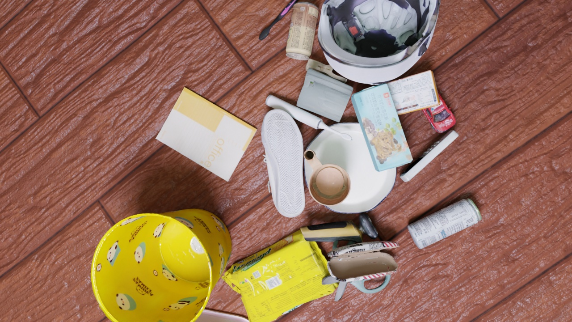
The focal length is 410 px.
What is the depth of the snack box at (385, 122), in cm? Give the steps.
Opposite edges: (368, 88), (395, 167)
Real size ≈ 17.8 cm
Size in the image = √((395 − 368)² + (167 − 88)²) = 83 px
Depth = focal length × real size ÷ size in the image = 410 × 17.8 ÷ 83 = 87.9 cm
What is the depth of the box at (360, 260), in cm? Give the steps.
Opposite edges: (327, 266), (394, 259)
Real size ≈ 14.4 cm
Size in the image = √((394 − 327)² + (266 − 259)²) = 67 px
Depth = focal length × real size ÷ size in the image = 410 × 14.4 ÷ 67 = 88.1 cm
